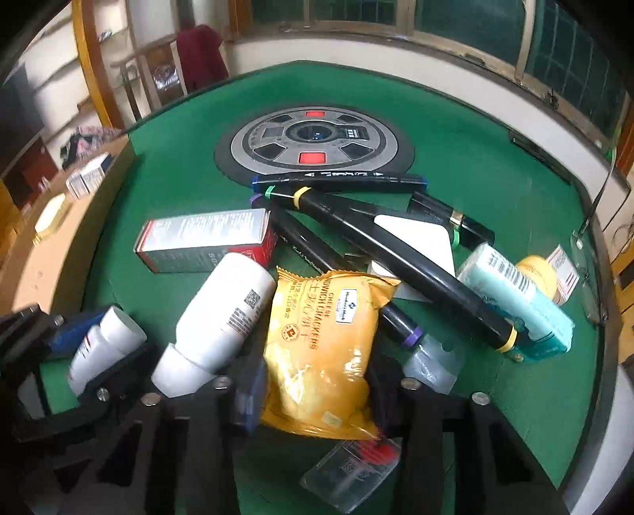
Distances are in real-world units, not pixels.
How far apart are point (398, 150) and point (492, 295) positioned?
7.98 inches

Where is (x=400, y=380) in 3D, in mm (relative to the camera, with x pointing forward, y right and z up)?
(82, 33, -40)

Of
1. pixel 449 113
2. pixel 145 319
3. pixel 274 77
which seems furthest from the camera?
pixel 274 77

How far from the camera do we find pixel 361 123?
0.27 metres

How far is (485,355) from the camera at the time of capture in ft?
0.39

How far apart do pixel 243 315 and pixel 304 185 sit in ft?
0.39

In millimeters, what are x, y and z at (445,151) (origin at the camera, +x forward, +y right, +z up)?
(240, 163, 149)

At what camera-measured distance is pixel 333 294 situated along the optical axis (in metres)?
0.10

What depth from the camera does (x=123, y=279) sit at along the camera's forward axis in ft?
0.50

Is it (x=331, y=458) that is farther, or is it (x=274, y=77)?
(x=274, y=77)

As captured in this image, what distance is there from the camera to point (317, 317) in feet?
0.32

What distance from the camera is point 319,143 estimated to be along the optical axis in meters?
0.23

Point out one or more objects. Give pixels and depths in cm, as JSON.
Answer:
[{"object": "silver box", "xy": [206, 238], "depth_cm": 13.3}, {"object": "larger white bottle", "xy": [222, 313], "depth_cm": 10.5}, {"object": "yellow cracker packet", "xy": [321, 345], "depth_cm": 9.1}]

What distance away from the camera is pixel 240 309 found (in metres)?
0.11

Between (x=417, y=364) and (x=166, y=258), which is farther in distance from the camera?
(x=166, y=258)

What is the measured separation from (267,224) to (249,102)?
341 mm

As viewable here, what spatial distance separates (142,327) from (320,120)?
29.8cm

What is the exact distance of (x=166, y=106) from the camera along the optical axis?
0.38 m
